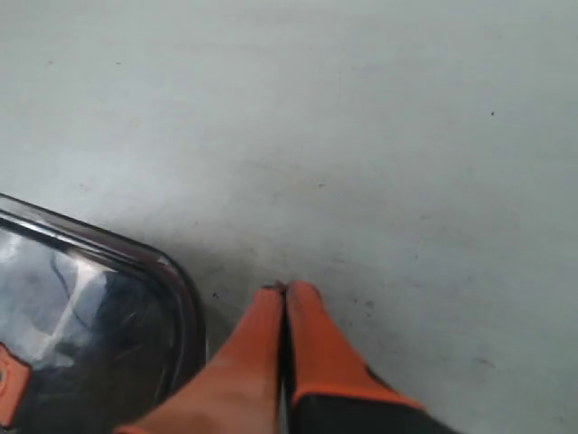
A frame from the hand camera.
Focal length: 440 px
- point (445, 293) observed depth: 231 millimeters
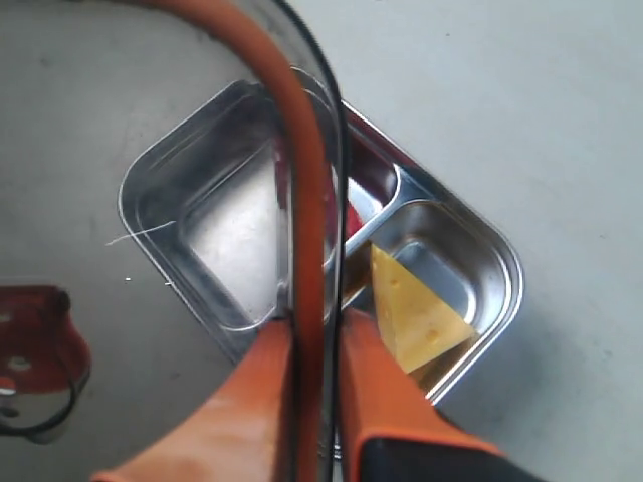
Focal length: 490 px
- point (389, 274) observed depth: 270 millimeters
